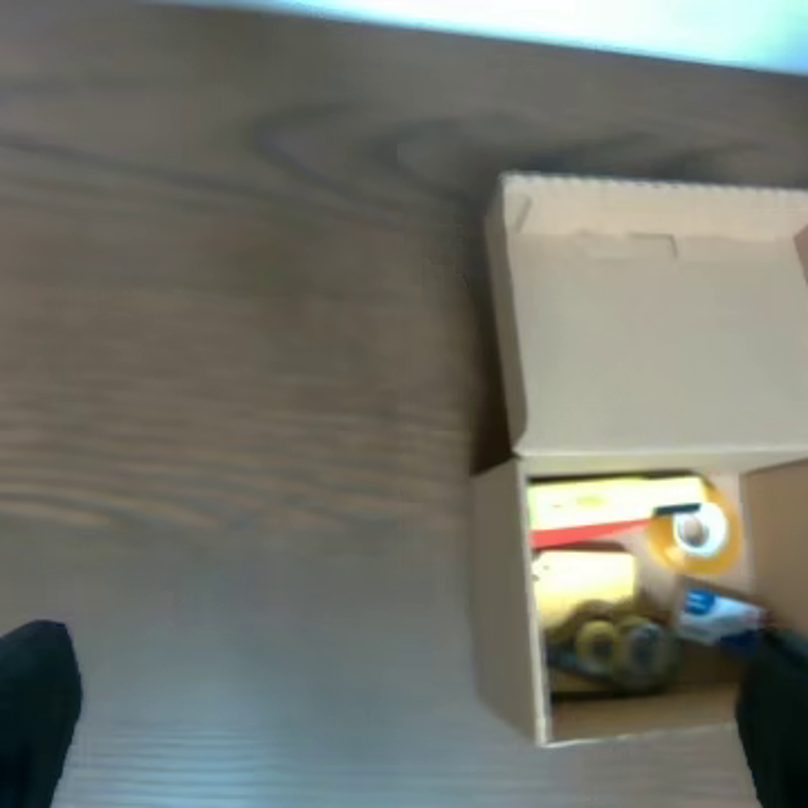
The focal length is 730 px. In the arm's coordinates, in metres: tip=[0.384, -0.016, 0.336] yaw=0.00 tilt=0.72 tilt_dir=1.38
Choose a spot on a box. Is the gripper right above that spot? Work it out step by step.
Box: pixel (694, 344)
Going straight down, the gripper lands at: (300, 603)
Error right in the image ≈ 0.204 m
Error up in the image ≈ 0.140 m
Image right, in the arm's axes = (cos(yaw), sin(yaw)) = (cos(0.00), sin(0.00)) = (1.000, 0.000)
Image up, in the arm's axes = (-sin(yaw), cos(yaw)) = (0.000, 1.000)
Move = error right × image right + error up × image up = 0.204 × (1.000, 0.000) + 0.140 × (0.000, 1.000) = (0.204, 0.140) m
Goal = tip + move = (0.384, -0.016) + (0.204, 0.140) = (0.588, 0.124) m
Distance to move = √(0.204² + 0.140²) = 0.247 m
Lined up (within 0.02 m)? 0.247 ≥ 0.02, so no
